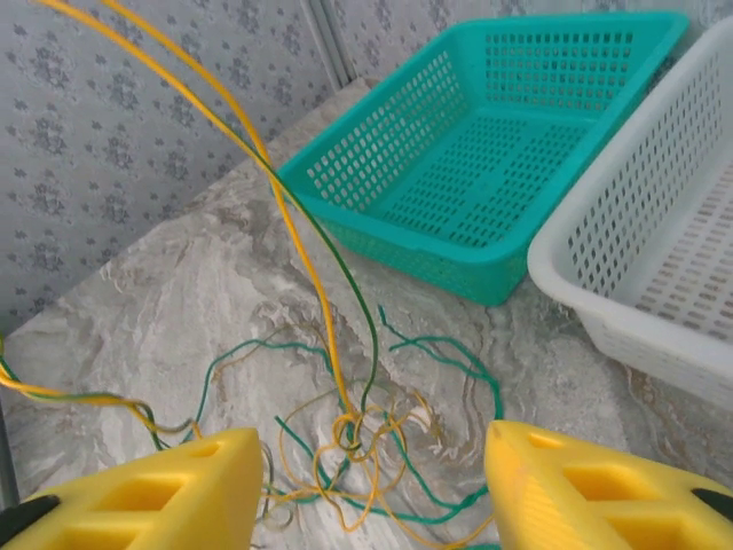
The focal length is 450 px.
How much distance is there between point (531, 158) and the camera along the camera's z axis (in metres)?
0.490

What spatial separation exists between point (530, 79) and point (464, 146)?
4.23 inches

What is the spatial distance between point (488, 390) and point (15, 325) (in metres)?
0.690

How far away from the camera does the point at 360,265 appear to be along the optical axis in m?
0.470

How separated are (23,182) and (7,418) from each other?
311 mm

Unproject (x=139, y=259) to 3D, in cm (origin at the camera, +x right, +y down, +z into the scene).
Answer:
(-32.0, -2.2, 62.1)

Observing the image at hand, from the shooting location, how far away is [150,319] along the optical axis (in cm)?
52.1

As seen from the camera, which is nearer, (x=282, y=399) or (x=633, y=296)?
(x=633, y=296)

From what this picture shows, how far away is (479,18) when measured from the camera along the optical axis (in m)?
0.576

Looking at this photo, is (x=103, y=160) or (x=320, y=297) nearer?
(x=320, y=297)

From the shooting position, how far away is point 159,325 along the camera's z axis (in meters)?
0.507

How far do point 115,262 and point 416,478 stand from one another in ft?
1.759

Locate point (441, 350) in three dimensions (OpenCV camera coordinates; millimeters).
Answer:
(61, 62, 370)

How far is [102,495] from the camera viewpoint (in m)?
0.066

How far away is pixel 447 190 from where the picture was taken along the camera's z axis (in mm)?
500

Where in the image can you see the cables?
[346, 431]

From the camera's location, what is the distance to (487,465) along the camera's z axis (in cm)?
9.5

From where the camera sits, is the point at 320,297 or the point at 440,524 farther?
the point at 320,297
